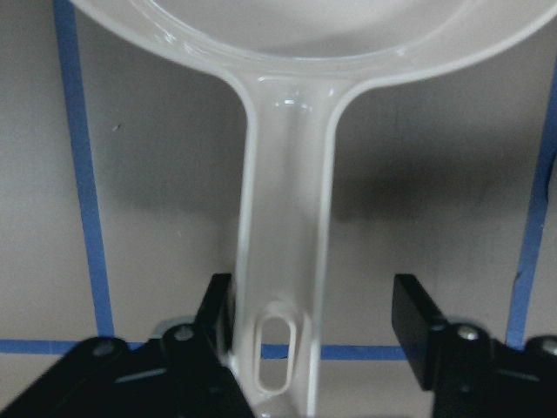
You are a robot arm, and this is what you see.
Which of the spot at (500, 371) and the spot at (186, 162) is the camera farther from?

the spot at (186, 162)

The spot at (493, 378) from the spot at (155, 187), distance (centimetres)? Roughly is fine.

17 centimeters

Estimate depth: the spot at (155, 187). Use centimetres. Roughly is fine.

21 centimeters

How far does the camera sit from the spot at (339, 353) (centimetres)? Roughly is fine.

23 centimeters

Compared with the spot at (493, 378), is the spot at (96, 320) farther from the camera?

yes

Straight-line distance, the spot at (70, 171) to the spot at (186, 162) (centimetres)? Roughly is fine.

6 centimeters

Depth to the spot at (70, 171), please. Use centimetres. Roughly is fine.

21 centimeters

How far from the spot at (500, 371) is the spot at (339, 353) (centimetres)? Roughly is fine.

14 centimeters

